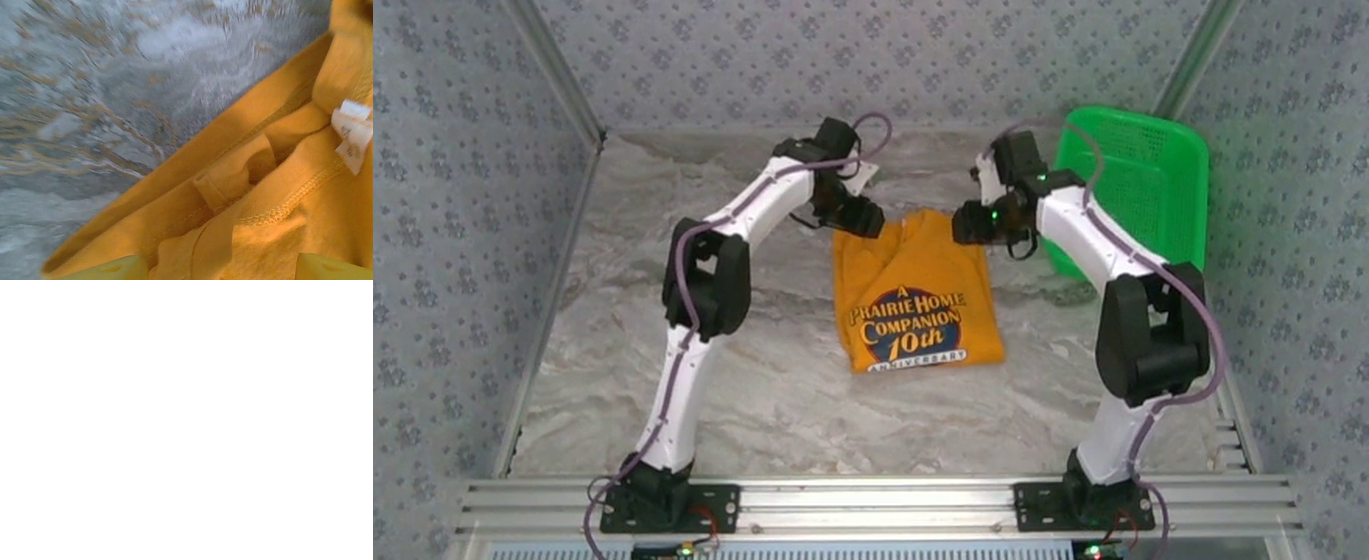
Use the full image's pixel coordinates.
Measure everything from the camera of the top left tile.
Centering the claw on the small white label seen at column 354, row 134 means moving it 5.3 centimeters to the right and 3.7 centimeters up.
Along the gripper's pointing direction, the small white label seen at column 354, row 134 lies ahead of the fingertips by 3.6 centimeters.
